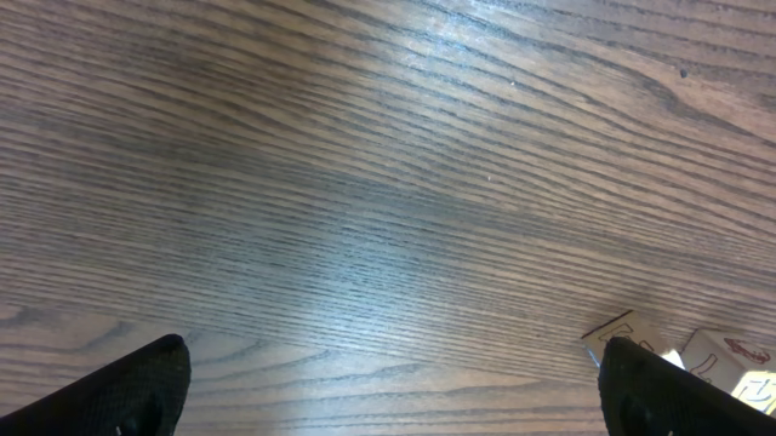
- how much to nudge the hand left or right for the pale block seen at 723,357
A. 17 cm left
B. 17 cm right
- B
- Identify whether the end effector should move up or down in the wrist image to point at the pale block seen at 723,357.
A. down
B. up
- A
